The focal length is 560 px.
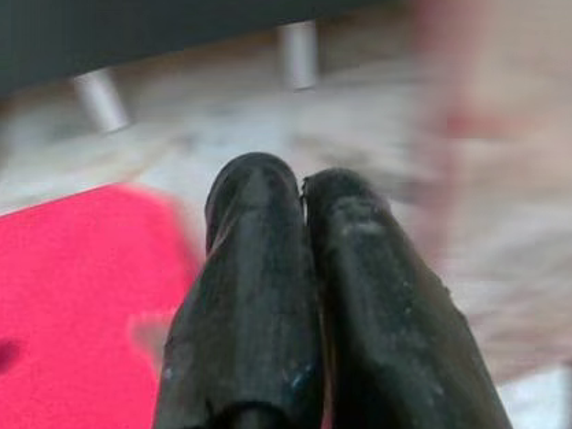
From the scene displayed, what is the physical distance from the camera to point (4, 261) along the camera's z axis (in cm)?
43.9

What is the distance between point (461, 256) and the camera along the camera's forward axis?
0.363m

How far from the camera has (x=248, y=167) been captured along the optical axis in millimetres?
84

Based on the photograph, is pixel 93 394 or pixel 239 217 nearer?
pixel 239 217

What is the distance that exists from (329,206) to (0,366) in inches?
14.99

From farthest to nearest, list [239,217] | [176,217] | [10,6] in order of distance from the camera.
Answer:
[10,6], [176,217], [239,217]

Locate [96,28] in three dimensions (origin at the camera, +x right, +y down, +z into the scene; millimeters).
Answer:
(-308, -303, 880)

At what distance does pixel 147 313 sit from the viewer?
397 millimetres

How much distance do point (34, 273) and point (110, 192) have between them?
0.092 m

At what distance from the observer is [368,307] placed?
2.40 inches

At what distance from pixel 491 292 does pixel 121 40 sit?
2.449 ft

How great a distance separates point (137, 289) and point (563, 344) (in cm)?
37.4

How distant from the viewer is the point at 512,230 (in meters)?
0.339

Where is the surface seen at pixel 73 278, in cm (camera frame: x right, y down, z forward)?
(-16.4, 5.0, 42.2)

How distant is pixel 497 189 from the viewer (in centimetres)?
31.5

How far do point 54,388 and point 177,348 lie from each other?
0.351m

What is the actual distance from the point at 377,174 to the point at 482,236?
2.291 feet

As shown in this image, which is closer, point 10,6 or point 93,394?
point 93,394

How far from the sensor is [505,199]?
1.047 feet

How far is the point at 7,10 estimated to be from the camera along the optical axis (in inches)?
32.76

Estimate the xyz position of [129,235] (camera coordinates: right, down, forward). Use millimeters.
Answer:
(-127, 17, 444)

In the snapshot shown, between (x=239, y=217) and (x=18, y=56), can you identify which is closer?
(x=239, y=217)

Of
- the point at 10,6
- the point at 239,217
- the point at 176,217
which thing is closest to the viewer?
the point at 239,217
